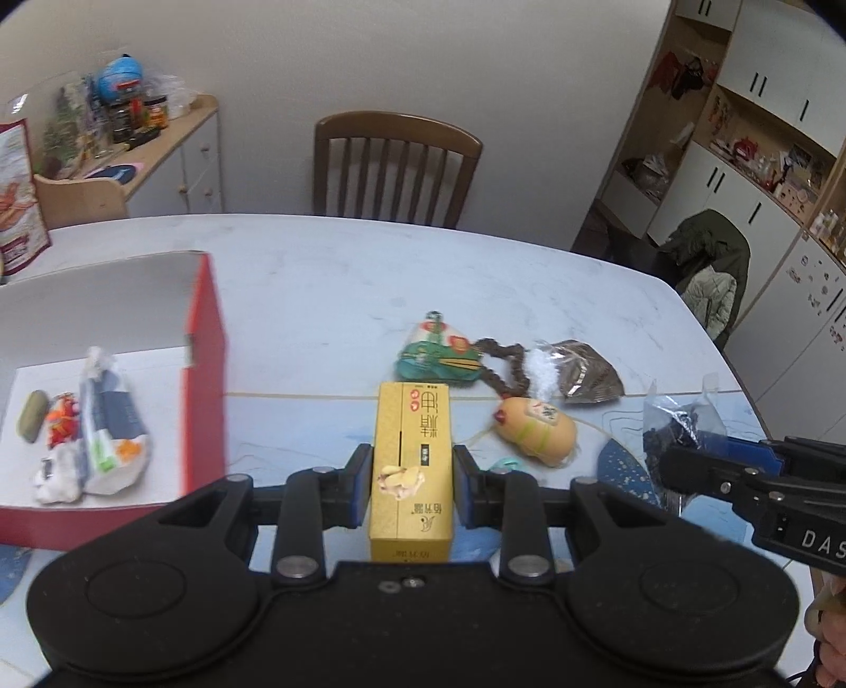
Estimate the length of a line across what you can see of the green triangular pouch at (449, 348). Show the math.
Physical size ≈ 7.1 cm
Endpoints: (405, 345), (479, 351)
Size in the image = sqrt((479 - 405)^2 + (351 - 345)^2) = 74 px
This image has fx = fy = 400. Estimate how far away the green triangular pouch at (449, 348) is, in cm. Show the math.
Distance = focal length * physical size / size in the image = 400 * 7.1 / 74 = 38.4 cm
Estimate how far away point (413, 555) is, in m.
0.130
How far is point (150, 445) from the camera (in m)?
0.271
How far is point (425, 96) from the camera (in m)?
0.933
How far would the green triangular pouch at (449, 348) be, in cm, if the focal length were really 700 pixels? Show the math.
Distance = focal length * physical size / size in the image = 700 * 7.1 / 74 = 67.2 cm
